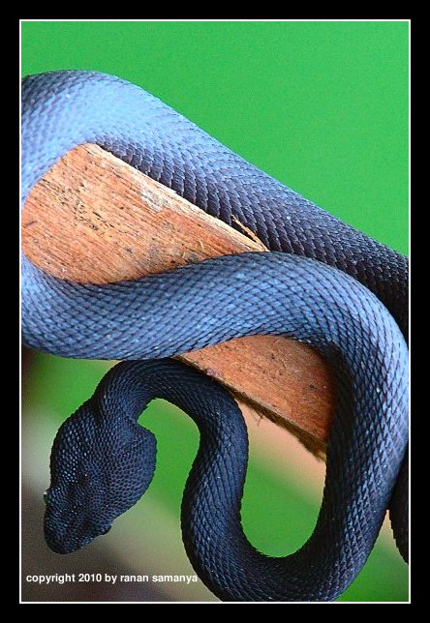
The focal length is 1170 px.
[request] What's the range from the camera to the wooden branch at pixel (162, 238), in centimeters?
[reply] Estimated at 33.2cm.
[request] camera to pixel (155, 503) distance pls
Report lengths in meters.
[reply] 0.364m or so.
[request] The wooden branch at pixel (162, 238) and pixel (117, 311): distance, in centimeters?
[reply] 2.5cm
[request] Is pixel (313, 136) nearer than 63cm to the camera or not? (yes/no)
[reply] Yes
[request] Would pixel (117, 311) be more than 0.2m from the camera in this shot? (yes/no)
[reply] Yes
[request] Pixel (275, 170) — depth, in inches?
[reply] Maybe 14.4in.
